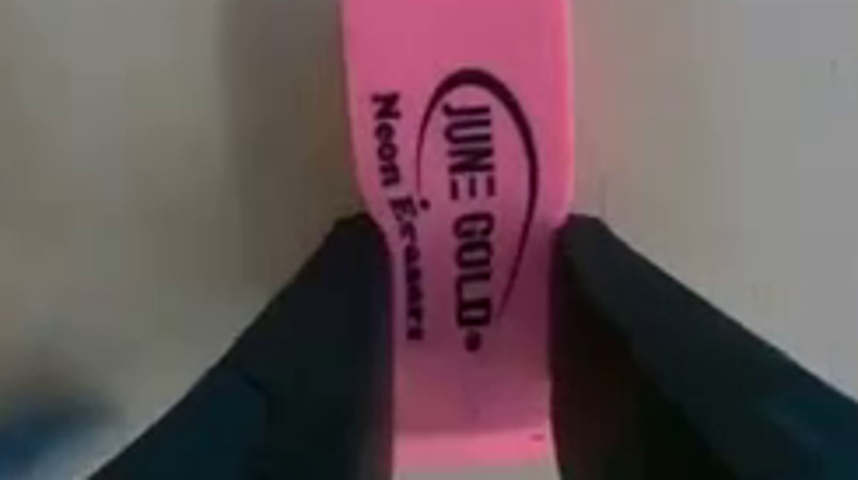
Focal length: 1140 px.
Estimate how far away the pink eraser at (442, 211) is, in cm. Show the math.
Physical span: about 1.8 cm
Endpoints: (369, 214), (569, 206)
Span in the image = sqrt((569 - 369)^2 + (214 - 206)^2) = 200 px
Distance = focal length * physical span / span in the image = 1140 * 1.8 / 200 = 10.3 cm
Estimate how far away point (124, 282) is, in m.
0.107
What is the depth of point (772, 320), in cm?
10.9
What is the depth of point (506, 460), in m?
0.103
